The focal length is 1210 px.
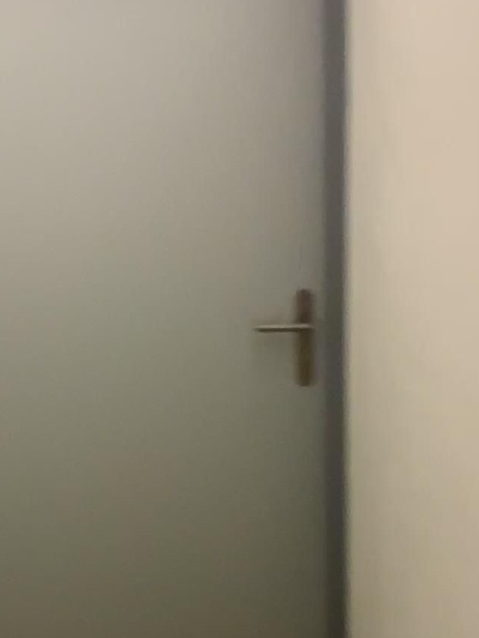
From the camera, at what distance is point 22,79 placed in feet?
9.03

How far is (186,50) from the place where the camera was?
2.78 meters

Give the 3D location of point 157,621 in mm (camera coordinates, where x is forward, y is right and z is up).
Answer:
(2992, -202, -759)

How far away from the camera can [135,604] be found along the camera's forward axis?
2979 millimetres

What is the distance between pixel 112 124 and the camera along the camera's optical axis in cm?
279

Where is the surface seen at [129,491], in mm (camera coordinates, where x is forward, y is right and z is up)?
(2931, -266, -420)

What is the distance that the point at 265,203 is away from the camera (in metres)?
2.85

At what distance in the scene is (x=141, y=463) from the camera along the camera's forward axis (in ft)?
9.58

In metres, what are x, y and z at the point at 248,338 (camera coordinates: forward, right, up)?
(2.90, 0.02, -0.05)

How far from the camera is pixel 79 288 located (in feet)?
9.31

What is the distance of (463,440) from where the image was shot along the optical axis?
76.1 inches

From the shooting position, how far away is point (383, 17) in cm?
242
